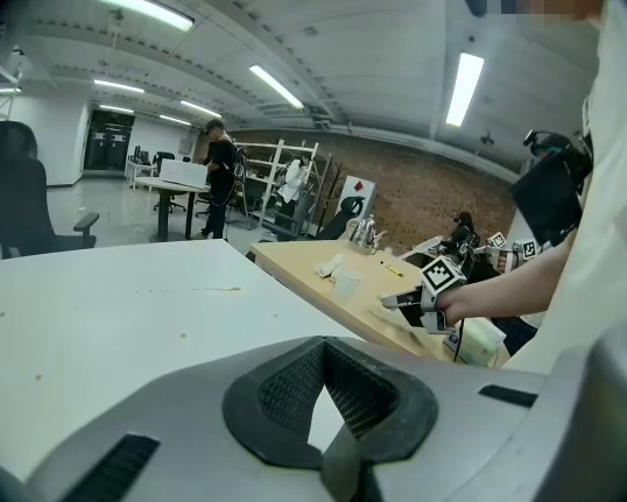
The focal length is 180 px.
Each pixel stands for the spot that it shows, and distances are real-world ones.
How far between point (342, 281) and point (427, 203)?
3413mm

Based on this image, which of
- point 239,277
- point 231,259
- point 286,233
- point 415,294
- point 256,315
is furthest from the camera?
point 286,233

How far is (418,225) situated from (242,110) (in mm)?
5140

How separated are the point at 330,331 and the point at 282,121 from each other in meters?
4.965

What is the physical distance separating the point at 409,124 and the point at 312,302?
12.544 ft

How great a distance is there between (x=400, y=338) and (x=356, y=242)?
0.747 meters

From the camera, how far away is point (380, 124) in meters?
3.079

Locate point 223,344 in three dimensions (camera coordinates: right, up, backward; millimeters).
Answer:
(-137, -140, -232)

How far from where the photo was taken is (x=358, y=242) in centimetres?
105.1

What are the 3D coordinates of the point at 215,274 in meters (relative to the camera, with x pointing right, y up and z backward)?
(-0.236, -0.055, -0.390)

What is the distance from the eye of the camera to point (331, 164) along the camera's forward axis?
373.7 centimetres

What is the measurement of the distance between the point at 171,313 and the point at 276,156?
165.65 inches

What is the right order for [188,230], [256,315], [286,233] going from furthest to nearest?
[188,230] > [286,233] > [256,315]

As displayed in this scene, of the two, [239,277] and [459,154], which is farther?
[459,154]

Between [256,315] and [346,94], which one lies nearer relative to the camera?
[256,315]

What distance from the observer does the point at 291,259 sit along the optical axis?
2.090ft

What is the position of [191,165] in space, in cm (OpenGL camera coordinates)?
(-133.8, 93.4, -161.4)

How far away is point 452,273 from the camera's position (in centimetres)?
30.0

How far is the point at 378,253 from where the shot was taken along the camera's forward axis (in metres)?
1.147

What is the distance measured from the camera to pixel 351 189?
303.4 cm

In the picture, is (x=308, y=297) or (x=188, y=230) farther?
(x=188, y=230)

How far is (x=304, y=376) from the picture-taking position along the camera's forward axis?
8.2 centimetres

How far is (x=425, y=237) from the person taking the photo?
2.999 m
